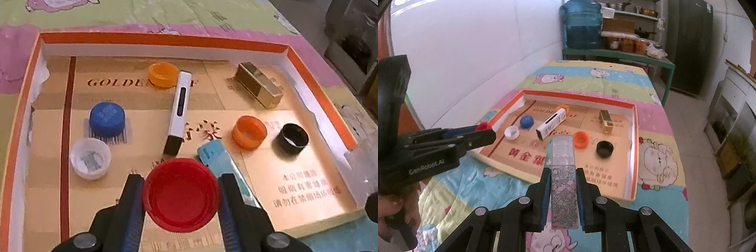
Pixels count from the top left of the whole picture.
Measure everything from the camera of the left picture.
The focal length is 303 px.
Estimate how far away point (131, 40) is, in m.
0.315
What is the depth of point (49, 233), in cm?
17.7
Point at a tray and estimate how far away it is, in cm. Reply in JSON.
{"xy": [16, 135], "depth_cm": 19.8}
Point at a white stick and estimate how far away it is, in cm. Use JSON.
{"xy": [178, 113], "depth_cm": 24.2}
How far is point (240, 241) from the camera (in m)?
0.081
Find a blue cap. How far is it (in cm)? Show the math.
Pixel: (108, 116)
Endpoints: (89, 119), (124, 119)
Apparent span = 124 - 89 = 35 px
Physical span ~ 2.9 cm
Distance from the camera = focal length * physical span / apparent span = 303 * 2.9 / 35 = 25.1 cm
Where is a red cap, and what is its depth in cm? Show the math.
Pixel: (181, 193)
Endpoints: (181, 157), (181, 232)
Apparent span = 232 - 157 = 75 px
Physical span ~ 3.0 cm
Distance from the camera = focal length * physical span / apparent span = 303 * 3.0 / 75 = 12.1 cm
